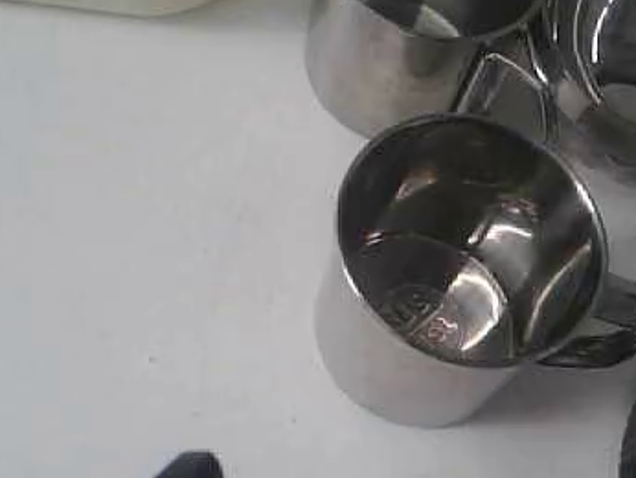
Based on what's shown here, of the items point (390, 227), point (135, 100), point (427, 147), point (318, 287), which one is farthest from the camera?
point (135, 100)

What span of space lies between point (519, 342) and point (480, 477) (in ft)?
0.162

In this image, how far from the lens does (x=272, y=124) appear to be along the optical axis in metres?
0.363

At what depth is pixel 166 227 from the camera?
33.7 cm

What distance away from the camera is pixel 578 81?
1.093ft

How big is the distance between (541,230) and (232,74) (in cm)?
14.7

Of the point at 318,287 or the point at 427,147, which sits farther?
the point at 318,287

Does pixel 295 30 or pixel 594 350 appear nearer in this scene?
pixel 594 350

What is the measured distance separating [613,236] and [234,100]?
160 millimetres

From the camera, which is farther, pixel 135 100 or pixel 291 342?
pixel 135 100

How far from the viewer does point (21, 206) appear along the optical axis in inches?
13.18

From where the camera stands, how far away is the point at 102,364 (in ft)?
1.022

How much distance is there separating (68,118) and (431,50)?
140 millimetres

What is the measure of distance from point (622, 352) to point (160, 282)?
6.64 inches

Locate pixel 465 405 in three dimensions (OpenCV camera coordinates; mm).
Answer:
(49, 55, 294)

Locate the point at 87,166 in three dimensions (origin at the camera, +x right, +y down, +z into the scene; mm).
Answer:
(-84, -26, 345)

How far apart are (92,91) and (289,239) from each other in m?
0.096

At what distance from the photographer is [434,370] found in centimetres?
26.2

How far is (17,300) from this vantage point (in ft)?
1.046

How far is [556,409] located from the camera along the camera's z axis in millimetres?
319

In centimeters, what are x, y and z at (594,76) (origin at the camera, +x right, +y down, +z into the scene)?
(10.7, -6.3, 34.4)

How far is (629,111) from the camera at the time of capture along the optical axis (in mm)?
349

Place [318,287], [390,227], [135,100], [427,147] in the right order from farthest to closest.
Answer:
[135,100]
[318,287]
[390,227]
[427,147]
